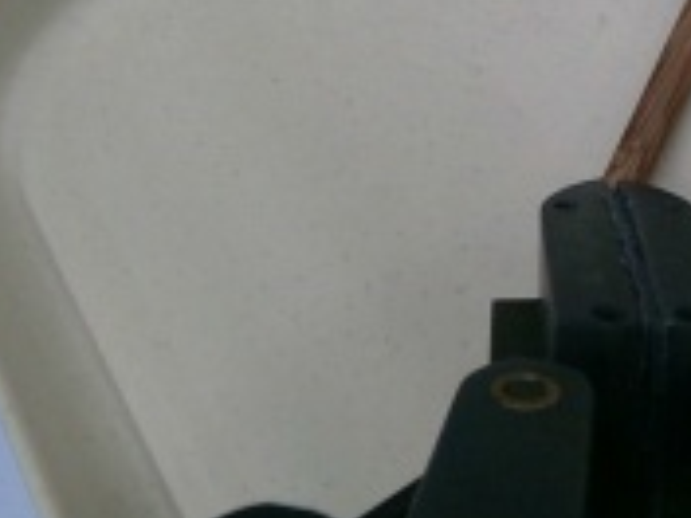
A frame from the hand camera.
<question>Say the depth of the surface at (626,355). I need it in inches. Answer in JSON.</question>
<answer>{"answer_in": 2.7}</answer>
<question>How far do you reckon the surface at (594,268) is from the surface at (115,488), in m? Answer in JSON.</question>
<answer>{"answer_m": 0.086}</answer>
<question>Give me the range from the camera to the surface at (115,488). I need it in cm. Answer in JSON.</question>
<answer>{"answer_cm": 13.6}</answer>
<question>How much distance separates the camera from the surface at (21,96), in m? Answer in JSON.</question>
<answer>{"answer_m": 0.172}</answer>
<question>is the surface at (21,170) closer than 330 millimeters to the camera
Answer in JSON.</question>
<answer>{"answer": true}</answer>
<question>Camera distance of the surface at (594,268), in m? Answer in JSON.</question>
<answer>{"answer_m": 0.078}</answer>
